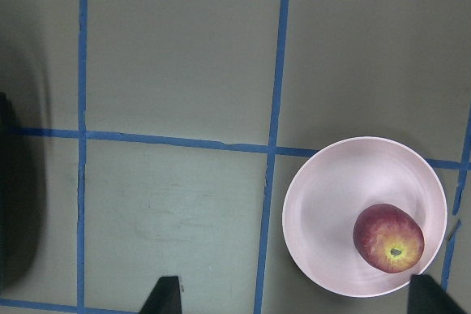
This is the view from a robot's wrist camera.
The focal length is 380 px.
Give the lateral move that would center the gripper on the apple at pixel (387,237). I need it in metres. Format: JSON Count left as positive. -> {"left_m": -0.115}
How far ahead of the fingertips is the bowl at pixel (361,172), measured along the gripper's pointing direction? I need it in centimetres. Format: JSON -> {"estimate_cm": 31.9}
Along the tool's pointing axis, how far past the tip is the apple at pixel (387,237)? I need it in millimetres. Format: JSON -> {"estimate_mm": 248}
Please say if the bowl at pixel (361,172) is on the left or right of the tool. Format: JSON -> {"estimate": "right"}
